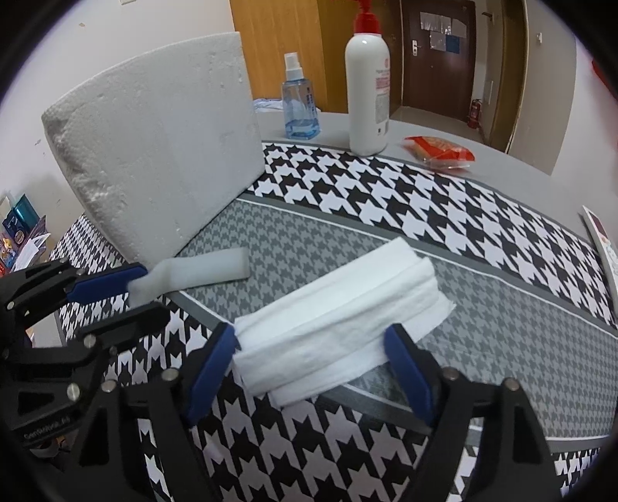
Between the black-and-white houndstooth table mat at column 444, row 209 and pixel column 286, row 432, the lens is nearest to pixel column 286, row 432.
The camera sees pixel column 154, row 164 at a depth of 0.129m.
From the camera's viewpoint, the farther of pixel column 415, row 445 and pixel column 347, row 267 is pixel column 347, row 267.
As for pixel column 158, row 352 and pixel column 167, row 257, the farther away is pixel column 167, row 257.
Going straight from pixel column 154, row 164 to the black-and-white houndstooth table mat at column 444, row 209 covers 0.235m.
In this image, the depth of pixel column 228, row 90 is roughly 0.152m.
